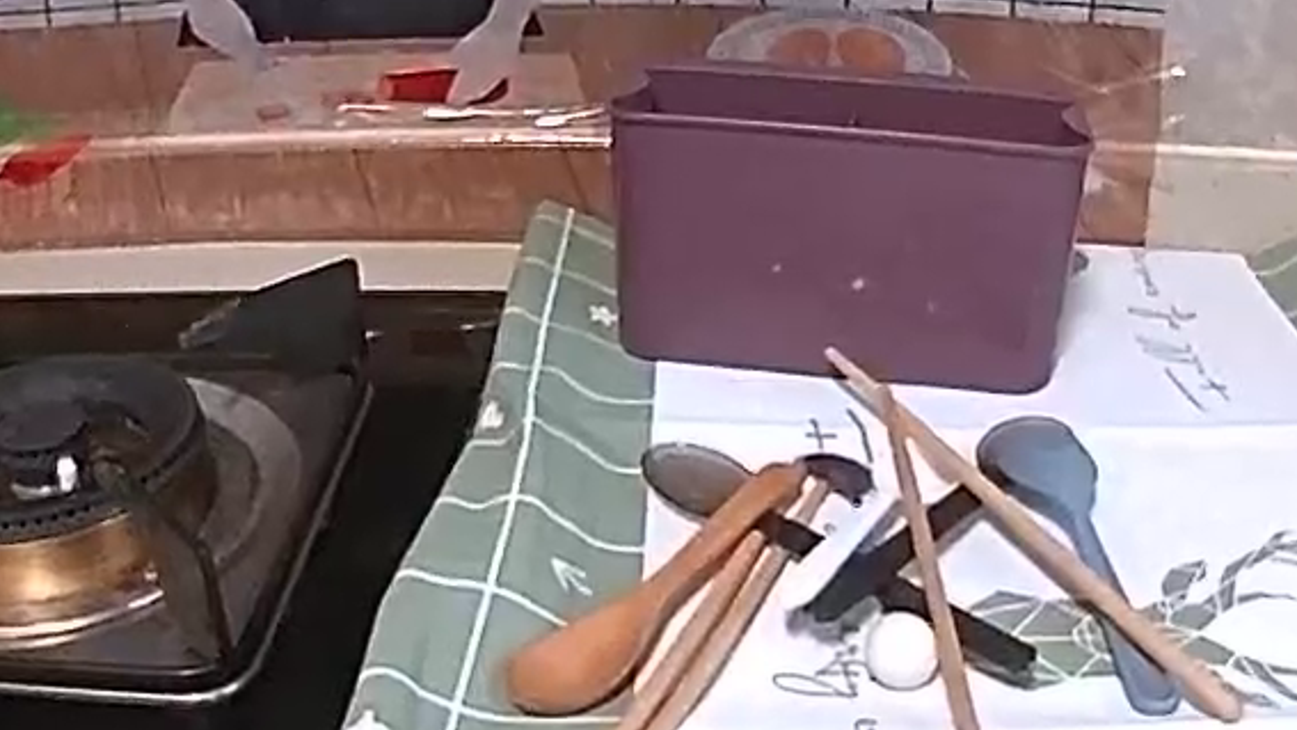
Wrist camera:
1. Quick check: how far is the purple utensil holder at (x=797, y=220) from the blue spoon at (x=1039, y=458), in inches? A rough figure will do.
Looks like 5 in.
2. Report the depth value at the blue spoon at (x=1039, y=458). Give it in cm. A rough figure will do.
Looks like 50 cm.
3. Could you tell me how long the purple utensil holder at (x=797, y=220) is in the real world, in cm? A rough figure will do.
Probably 18 cm.
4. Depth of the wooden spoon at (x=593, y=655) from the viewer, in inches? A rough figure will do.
The depth is 16 in.
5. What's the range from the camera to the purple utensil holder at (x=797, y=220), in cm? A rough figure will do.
54 cm or so.
